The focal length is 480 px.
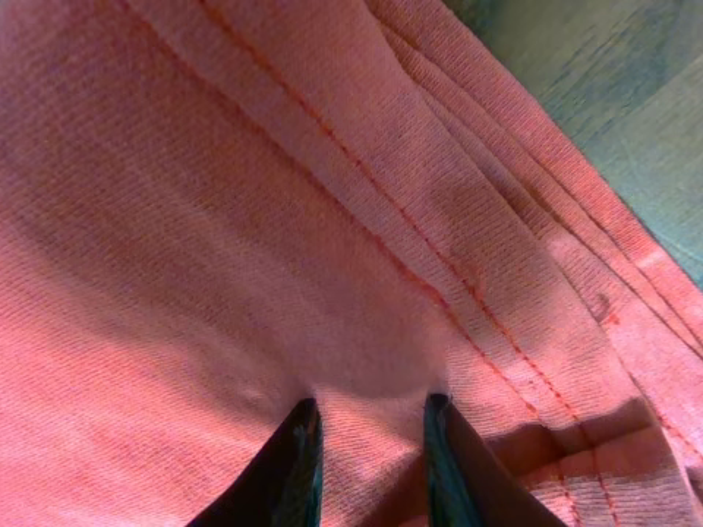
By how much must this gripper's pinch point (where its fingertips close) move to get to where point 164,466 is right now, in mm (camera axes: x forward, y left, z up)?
(5, 43, -8)

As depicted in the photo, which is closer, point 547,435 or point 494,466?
point 494,466

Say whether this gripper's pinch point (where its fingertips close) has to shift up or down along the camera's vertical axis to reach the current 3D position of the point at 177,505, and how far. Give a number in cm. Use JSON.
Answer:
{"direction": "down", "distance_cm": 1.9}

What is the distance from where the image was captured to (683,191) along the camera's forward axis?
71 millimetres

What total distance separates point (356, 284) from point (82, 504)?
0.276ft

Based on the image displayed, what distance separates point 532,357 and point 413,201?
35 mm

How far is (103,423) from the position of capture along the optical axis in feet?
0.31

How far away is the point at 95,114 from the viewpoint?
68mm

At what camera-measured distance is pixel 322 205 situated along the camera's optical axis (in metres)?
0.07

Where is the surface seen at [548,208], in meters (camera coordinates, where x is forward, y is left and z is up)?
(0.074, -0.031, 0.009)

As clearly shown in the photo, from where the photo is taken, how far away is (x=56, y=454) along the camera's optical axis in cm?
10.0

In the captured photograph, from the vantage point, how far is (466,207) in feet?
0.24

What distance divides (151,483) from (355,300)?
64 mm

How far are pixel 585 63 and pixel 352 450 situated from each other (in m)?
0.08

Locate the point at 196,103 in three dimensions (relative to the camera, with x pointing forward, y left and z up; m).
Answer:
(0.068, 0.022, 0.023)

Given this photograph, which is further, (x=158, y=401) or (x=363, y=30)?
(x=158, y=401)

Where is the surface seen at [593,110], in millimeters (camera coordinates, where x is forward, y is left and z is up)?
(67, -35, 22)

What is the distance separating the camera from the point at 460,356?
8.4 cm

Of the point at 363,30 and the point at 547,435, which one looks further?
the point at 547,435

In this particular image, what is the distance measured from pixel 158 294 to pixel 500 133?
61 millimetres

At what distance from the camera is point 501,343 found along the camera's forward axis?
0.268ft

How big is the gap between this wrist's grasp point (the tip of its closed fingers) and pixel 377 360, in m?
0.02

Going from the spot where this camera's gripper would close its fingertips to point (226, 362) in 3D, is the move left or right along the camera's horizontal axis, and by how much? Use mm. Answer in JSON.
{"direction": "left", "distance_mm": 26}

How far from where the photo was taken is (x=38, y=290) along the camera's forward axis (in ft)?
0.27

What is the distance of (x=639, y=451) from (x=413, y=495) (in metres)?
0.04
